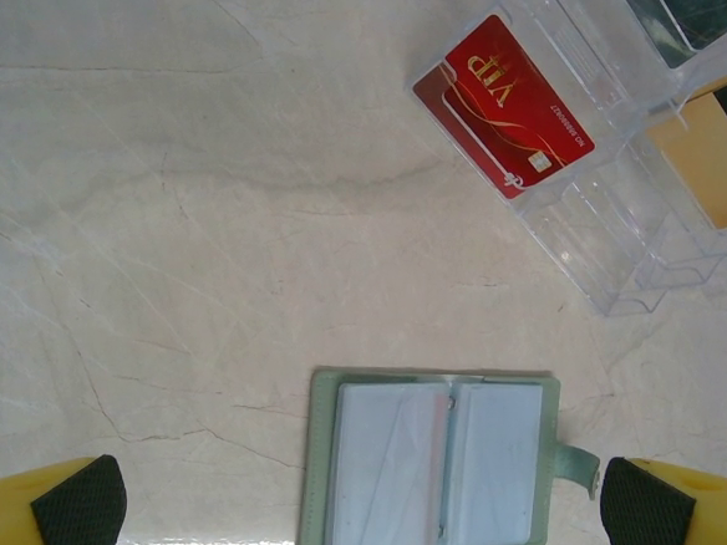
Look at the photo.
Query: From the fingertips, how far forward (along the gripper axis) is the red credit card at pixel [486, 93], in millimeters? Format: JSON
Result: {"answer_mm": 201}
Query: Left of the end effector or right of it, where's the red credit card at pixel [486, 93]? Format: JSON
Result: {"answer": "right"}
